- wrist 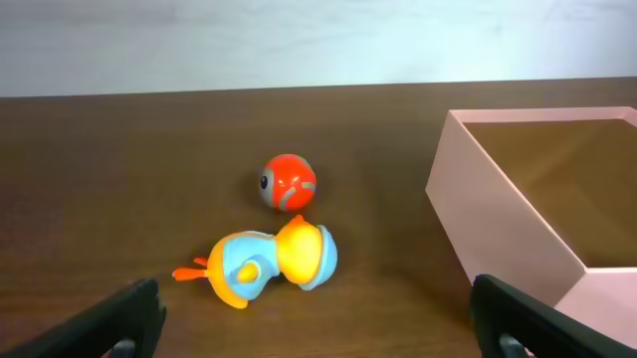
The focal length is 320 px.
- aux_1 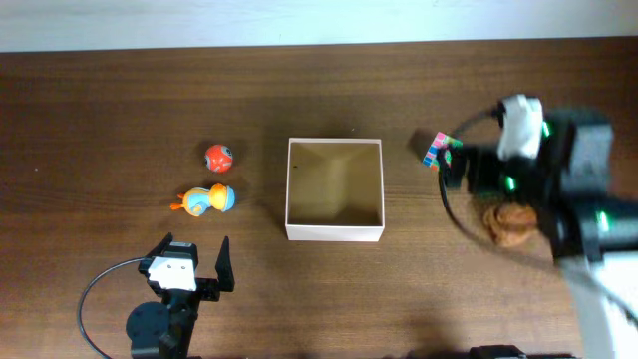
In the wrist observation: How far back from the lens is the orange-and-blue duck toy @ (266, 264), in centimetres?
24.0cm
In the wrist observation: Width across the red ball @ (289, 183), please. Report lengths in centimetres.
5.5cm
